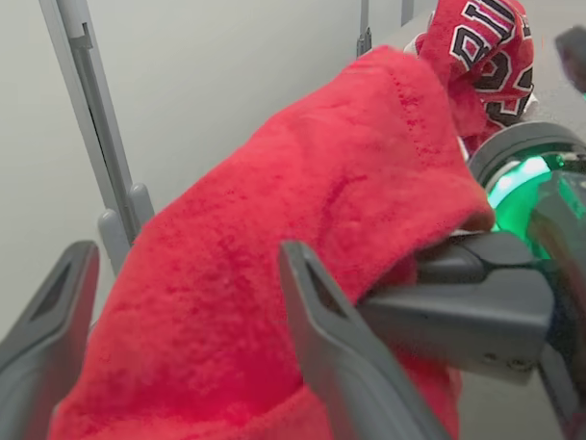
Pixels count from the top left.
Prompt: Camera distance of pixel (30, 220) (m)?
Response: approx. 0.571 m

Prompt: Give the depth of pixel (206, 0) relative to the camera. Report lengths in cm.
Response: approx. 83.6 cm

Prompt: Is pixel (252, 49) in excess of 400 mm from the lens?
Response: yes

